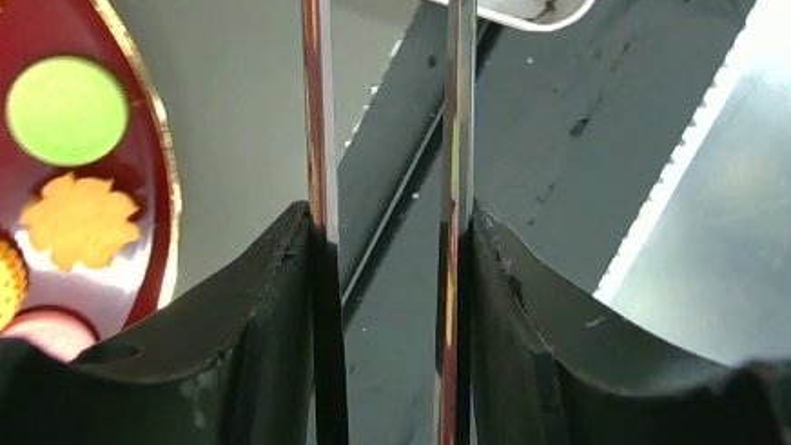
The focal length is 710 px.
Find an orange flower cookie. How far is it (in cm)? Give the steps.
Position in the image: (77, 218)
Edge pixels: (43, 187), (117, 253)
Size in the image = sqrt((117 - 43)**2 + (253 - 187)**2) = 99 px
Real size ~ 4.0 cm
Distance from the camera = focal length * real size / size in the image = 710 * 4.0 / 99 = 28.7 cm
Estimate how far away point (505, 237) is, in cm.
12.3
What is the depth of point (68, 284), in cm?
30.5
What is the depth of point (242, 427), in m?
0.077
